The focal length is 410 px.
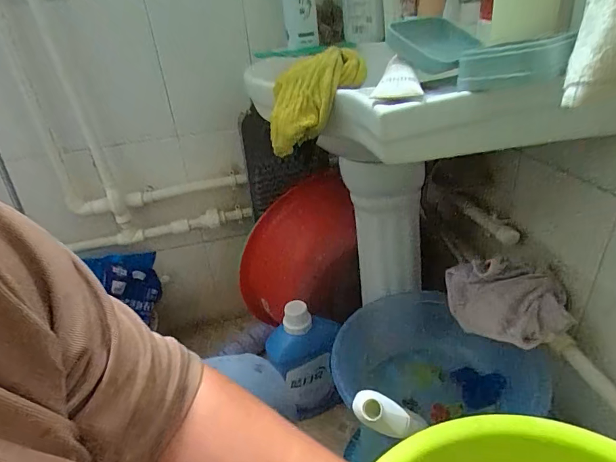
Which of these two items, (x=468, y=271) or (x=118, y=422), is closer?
(x=118, y=422)

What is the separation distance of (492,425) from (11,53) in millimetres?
1008

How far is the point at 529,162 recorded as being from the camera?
63.6cm

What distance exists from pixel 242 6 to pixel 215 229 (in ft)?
1.701

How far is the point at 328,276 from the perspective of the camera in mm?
910

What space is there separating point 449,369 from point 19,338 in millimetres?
696

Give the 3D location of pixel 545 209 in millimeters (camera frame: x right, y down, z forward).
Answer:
(399, -36, 684)

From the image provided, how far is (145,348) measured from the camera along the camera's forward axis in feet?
0.939

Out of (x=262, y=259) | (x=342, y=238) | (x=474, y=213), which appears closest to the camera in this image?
(x=474, y=213)

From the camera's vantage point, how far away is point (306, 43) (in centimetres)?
83.8

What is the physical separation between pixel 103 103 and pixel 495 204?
0.838 metres

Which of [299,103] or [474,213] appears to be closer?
[299,103]

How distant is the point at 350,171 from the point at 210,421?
1.697 ft

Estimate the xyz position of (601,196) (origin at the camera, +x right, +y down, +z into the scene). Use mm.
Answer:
(440, -52, 612)

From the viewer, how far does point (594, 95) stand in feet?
1.075

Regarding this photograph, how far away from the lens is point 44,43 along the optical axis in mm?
800

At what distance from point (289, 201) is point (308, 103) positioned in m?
0.399

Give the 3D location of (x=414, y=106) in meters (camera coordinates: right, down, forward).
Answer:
(0.107, -0.125, 0.410)

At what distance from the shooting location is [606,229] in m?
0.624

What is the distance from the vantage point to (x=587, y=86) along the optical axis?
0.310 meters

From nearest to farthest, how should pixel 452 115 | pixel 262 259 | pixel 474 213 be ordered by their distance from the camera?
pixel 452 115 < pixel 474 213 < pixel 262 259

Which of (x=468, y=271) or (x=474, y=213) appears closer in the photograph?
(x=468, y=271)

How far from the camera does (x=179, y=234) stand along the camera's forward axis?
1.049m
